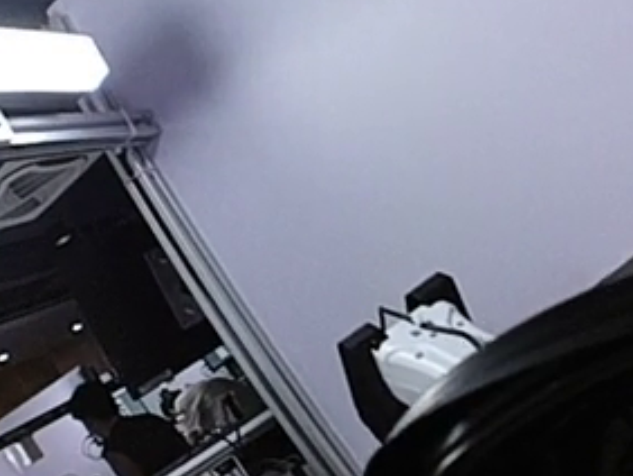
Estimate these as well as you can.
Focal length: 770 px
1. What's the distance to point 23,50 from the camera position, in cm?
61 cm
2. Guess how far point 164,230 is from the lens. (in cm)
86 cm
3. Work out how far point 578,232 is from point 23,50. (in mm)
521 mm
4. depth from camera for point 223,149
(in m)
0.82 m
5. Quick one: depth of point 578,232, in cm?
69 cm
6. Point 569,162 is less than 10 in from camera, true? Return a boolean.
False
